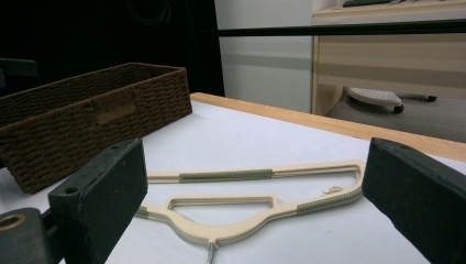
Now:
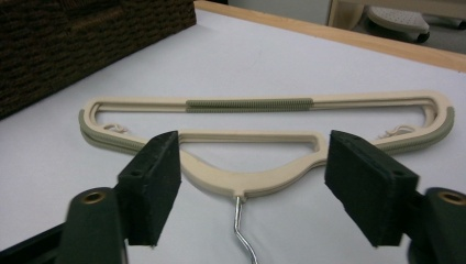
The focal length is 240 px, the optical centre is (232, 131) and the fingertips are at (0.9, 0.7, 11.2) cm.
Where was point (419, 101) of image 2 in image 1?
[350, 168]
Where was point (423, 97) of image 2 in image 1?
[352, 165]
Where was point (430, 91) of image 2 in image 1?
[357, 160]
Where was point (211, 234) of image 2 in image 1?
out of view
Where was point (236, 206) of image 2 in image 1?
[209, 251]
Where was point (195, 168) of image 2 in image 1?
[181, 224]
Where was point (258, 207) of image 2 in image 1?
[228, 252]
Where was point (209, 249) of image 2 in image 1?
out of view
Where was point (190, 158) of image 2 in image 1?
[179, 217]
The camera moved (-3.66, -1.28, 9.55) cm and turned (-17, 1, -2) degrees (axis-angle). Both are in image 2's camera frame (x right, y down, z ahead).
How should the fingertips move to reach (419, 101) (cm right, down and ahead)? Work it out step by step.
Same point in image 1: (350, 168)
Lens distortion: small
With the camera's turn undone = (350, 168) rotated by (17, -1, 2) degrees = (344, 100)
Shift in x = 344 - 419 = -75 px
Pixels from centre = 344 - 232 = 112 px
Depth = (focal length * move right - pixels from centre * move ahead) / shift = (240 * (-3.66) - 112 * 9.55) / (-75) = (-878.4 - 1069.6) / (-75) = -1948 / (-75) = 26.0 cm
Right of the camera ~ 20.5 cm
Down from the camera ~ -3.3 cm
Offset = (right, down, depth) - fingertips = (20.5, -3.3, 26.0) - (0.9, 0.7, 11.2) = (19.6, -4.0, 14.8) cm
Between the fingers? no
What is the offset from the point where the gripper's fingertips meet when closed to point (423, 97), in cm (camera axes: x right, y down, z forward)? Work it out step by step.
Same point in image 1: (352, 165)
Lens distortion: small
With the camera's turn undone = (352, 165) rotated by (17, -1, 2) degrees = (347, 97)
Shift in x = 347 - 423 = -76 px
Pixels from centre = 347 - 232 = 115 px
Depth = (focal length * move right - pixels from centre * move ahead) / shift = (240 * (-3.66) - 115 * 9.55) / (-76) = (-878.4 - 1098.25) / (-76) = -1976.65 / (-76) = 26.0 cm
Right of the camera ~ 20.9 cm
Down from the camera ~ -3.8 cm
Offset = (right, down, depth) - fingertips = (20.9, -3.8, 26.0) - (0.9, 0.7, 11.2) = (20.0, -4.5, 14.8) cm
Between the fingers? no
